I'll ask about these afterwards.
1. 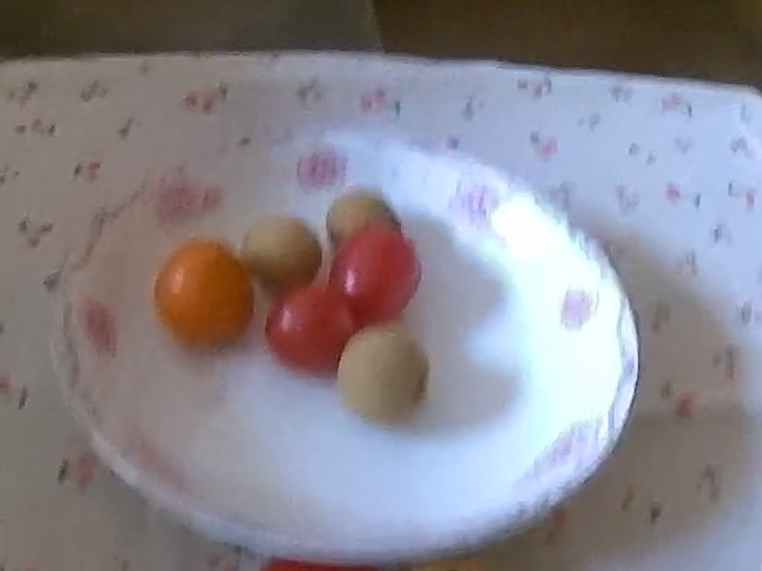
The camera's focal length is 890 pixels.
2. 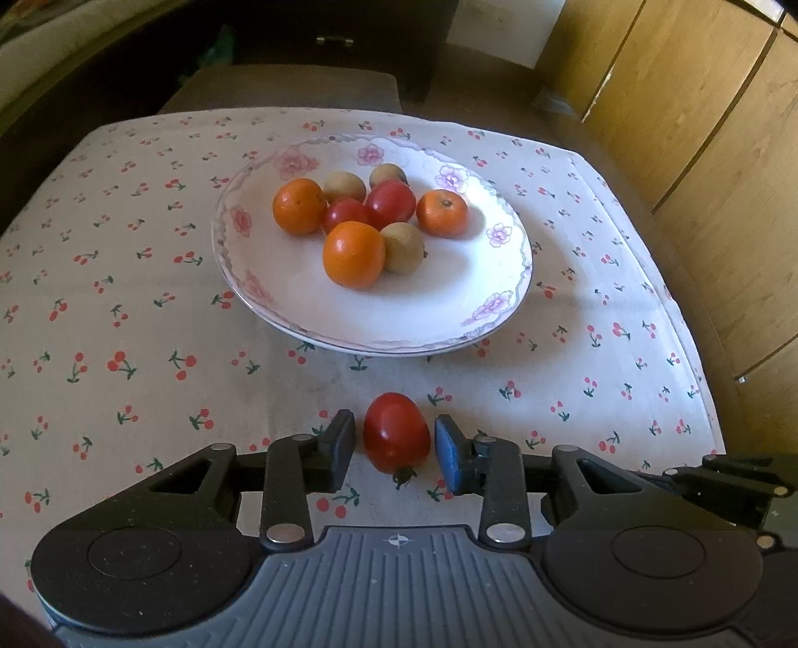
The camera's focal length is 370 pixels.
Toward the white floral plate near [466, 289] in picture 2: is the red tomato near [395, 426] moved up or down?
up

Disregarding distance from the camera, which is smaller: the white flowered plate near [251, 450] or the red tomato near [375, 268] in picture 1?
red tomato

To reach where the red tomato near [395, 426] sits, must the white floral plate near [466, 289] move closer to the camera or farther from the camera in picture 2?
closer

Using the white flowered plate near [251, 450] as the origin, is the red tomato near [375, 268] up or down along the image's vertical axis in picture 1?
up

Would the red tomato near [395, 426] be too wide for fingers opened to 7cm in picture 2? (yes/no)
No

